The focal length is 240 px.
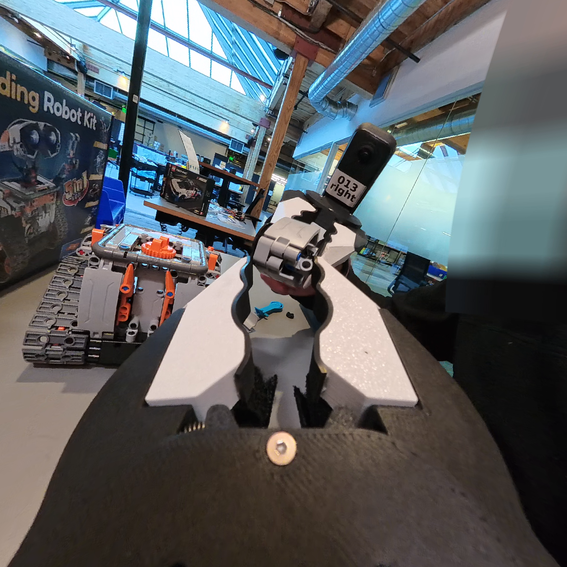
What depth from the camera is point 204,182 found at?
162.9 centimetres

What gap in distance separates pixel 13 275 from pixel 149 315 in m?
0.187

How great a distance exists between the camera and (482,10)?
2.191 m

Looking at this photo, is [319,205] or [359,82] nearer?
[319,205]

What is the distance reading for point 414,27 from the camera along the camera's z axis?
3.082 m

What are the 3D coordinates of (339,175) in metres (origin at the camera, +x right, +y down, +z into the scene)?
(0.062, -0.120, 0.263)

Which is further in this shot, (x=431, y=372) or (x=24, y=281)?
(x=24, y=281)

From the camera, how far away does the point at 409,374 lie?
0.224ft

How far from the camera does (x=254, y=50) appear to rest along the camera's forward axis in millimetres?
4646

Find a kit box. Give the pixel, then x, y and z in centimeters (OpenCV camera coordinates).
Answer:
(40, 172), at (-26.3, -12.0, 25.7)

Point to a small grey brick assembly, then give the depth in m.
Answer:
(283, 257), 0.131 m

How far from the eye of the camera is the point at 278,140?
3.740 m

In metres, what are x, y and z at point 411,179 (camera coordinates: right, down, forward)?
(1.433, -1.162, 2.656)

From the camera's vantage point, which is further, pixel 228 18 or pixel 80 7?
pixel 80 7

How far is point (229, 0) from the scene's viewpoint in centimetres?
304.2

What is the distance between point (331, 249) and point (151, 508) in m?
0.159

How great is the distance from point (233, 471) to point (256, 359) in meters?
0.269

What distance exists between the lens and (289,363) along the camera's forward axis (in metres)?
0.323

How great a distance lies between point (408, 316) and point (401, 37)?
4.704 meters
